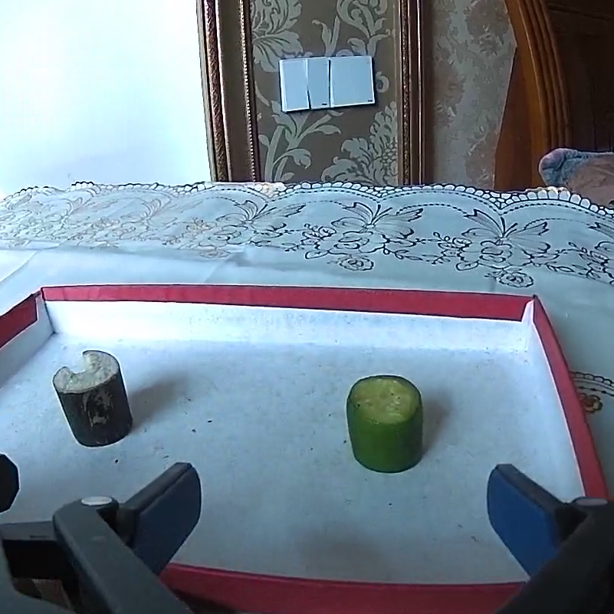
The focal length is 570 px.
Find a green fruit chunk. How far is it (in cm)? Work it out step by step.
Location: (383, 405)
Endpoints: (384, 375), (384, 472)
Size in pixels = 472 − 375 = 97 px
Actual size ≈ 4.1 cm
Depth = focal length × actual size ÷ size in pixels = 570 × 4.1 ÷ 97 = 24.1 cm
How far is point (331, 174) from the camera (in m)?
0.984
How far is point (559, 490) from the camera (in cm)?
21.8
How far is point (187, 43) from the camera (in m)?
0.787
